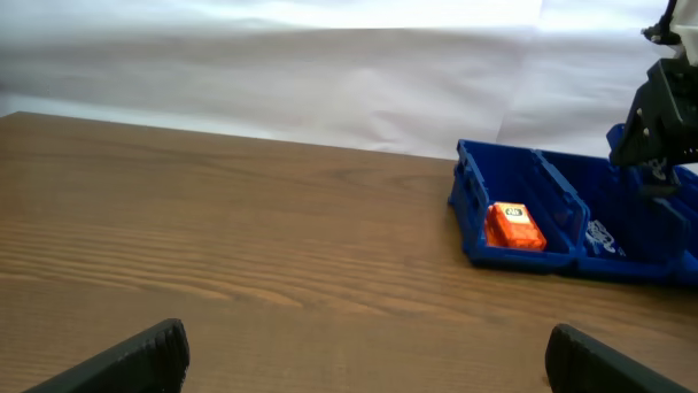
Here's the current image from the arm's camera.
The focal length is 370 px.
(1) How far past the fingertips, in the pointing direction, is the mint box located at (597,237) in centimetres?
Solution: 31.2
(2) I'm aiming for the tray located at (517,259): left or right from here?
Solution: right
(3) How far ahead, along the approach direction, is the tray located at (517,259) from the gripper fingers in centimetres?
Solution: 24.7
(4) Is the mint box located at (597,237) found on the right side of the jaws from the camera's view?
Solution: yes
